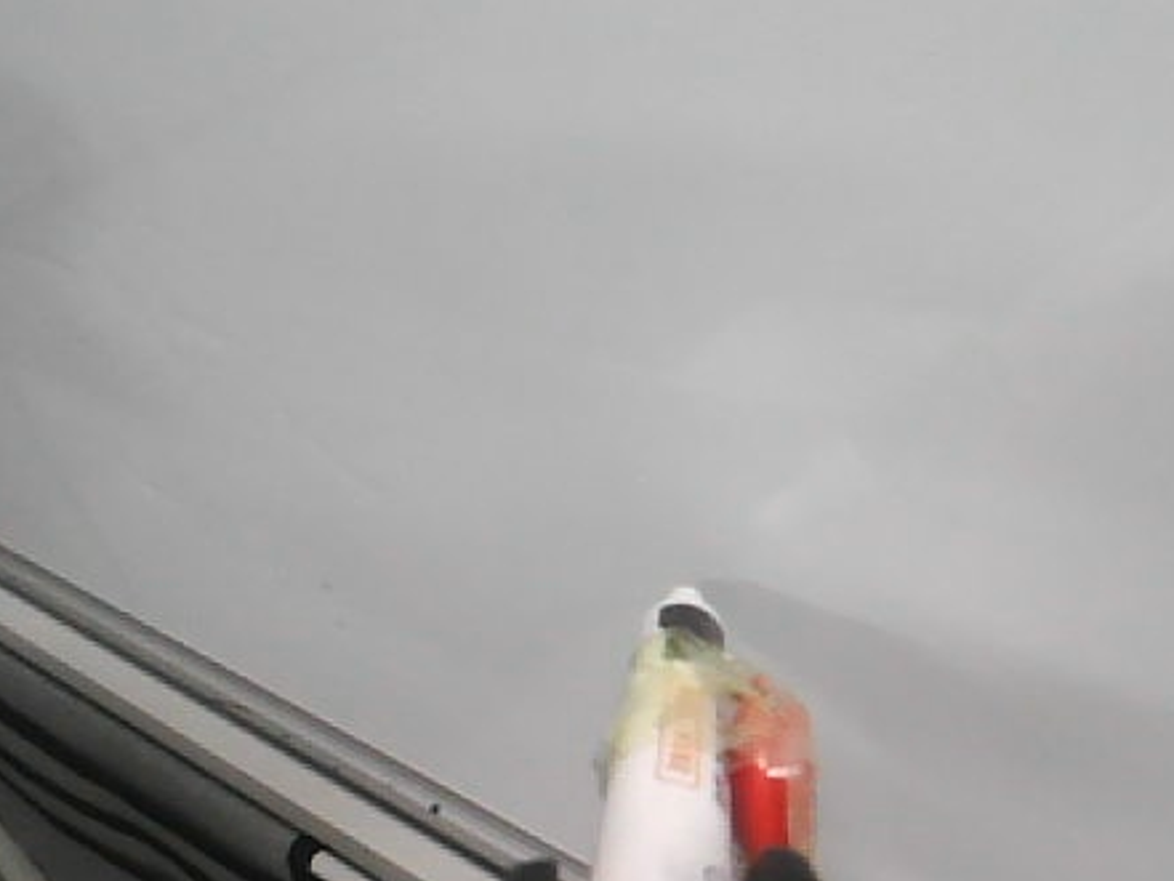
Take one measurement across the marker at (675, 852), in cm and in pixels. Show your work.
True size ≈ 1.3 cm
Edge pixels: (598, 849), (737, 855)
Apparent size = √((737 − 598)² + (855 − 849)²) = 139 px
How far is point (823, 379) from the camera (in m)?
0.205
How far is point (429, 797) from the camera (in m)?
0.392
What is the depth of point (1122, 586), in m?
0.194
